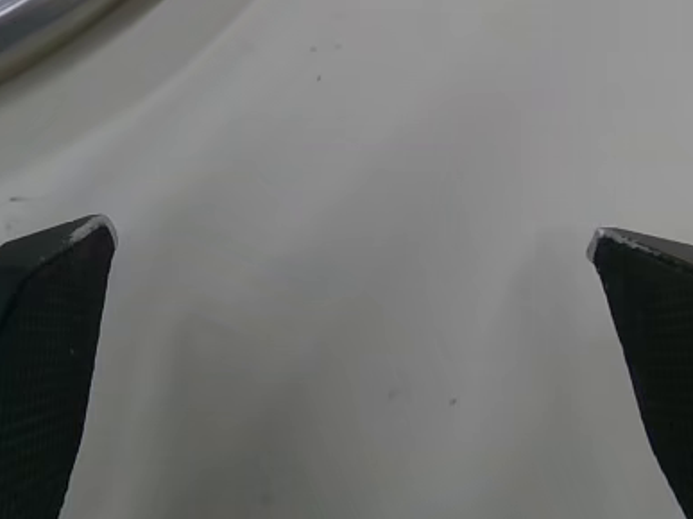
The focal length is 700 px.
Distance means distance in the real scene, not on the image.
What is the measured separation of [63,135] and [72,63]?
15 mm

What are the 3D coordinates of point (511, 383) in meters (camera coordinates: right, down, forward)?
(0.027, 0.020, 0.118)

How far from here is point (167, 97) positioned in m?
0.127

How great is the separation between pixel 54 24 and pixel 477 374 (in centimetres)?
9.0

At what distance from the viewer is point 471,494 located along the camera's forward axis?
11.1 cm

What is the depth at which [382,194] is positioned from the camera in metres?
0.126

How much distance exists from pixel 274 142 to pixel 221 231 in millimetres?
20

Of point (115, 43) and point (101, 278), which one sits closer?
point (101, 278)

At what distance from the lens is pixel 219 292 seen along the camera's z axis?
117 millimetres

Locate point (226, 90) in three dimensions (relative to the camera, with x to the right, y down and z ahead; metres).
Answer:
(-0.023, -0.032, 0.129)

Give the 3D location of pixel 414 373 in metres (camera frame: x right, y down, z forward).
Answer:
(0.011, 0.018, 0.118)

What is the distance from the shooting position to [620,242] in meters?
0.098

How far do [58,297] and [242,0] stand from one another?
0.265ft

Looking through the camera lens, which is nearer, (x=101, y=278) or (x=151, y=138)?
(x=101, y=278)

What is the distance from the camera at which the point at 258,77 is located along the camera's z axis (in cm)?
13.0

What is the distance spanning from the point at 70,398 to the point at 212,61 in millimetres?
73

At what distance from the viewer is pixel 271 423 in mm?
111

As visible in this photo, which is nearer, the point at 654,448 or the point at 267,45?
the point at 654,448

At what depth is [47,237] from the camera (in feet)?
0.280

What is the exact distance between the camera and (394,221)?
4.92 inches
